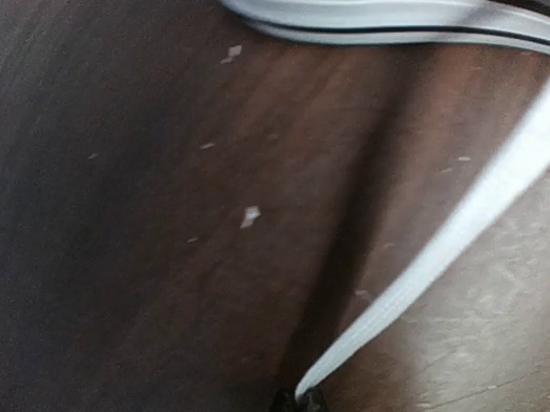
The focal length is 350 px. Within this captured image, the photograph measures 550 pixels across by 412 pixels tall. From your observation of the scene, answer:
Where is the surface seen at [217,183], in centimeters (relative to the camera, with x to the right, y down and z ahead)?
(-1.6, -0.6, 9.7)

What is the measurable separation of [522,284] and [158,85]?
12.3cm

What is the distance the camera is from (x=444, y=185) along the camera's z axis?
87 mm

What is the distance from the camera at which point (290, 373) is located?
0.093m

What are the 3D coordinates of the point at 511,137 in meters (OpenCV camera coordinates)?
(0.066, -0.020, 0.083)

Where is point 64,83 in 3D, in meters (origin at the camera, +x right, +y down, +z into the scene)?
(-0.075, -0.044, 0.106)

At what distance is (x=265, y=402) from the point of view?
0.310 feet

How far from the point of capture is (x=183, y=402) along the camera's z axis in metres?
0.099

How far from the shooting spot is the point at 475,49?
0.085 m

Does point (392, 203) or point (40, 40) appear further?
point (40, 40)

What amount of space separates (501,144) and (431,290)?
0.046 m

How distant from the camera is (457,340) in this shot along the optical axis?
8.5 cm

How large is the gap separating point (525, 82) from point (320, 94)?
6.2cm

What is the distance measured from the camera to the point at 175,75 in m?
0.099

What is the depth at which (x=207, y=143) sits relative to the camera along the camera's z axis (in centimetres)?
9.7

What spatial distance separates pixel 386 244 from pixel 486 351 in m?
0.046

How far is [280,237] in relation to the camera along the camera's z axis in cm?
9.4

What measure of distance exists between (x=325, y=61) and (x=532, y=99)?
0.063 metres

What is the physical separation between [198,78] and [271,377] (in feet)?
0.294

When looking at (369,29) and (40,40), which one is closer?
(369,29)
